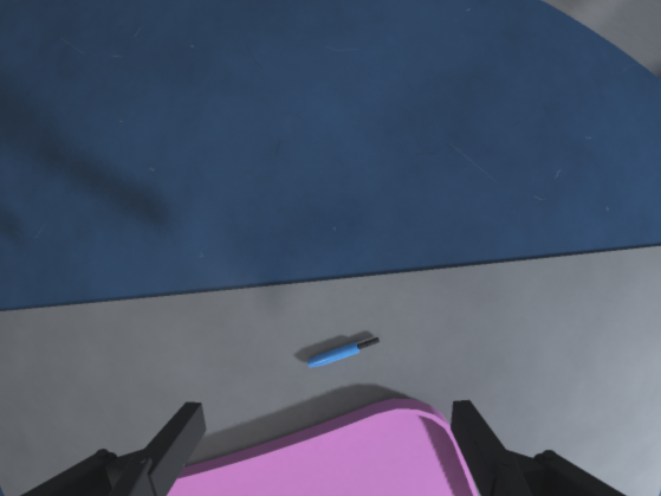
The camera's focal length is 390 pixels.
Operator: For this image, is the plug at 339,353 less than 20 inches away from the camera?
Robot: yes
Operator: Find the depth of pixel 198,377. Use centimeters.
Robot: 24.2 centimeters
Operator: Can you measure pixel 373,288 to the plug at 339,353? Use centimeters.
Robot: 4.4 centimeters
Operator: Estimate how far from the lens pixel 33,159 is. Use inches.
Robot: 9.4 inches
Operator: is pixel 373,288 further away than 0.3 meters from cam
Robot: no
